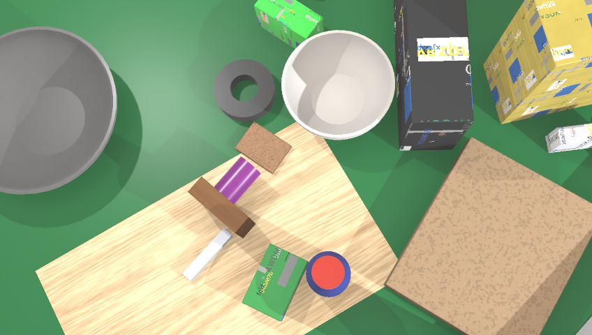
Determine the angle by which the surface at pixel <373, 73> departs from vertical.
about 34°

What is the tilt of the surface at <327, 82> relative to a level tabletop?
about 0°

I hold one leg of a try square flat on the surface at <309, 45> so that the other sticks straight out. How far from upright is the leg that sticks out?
about 81°

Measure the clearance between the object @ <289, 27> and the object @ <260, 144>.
about 9.9 cm

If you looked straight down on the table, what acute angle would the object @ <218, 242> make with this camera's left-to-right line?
about 48°

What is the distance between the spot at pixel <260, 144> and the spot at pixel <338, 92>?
about 10.8 cm

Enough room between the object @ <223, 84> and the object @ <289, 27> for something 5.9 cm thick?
no

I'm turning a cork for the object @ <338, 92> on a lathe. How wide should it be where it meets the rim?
about 11.4 cm

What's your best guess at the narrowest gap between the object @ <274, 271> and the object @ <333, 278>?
about 0.4 cm

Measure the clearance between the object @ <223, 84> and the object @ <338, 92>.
about 2.1 cm

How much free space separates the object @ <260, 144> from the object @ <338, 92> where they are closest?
about 3.1 cm

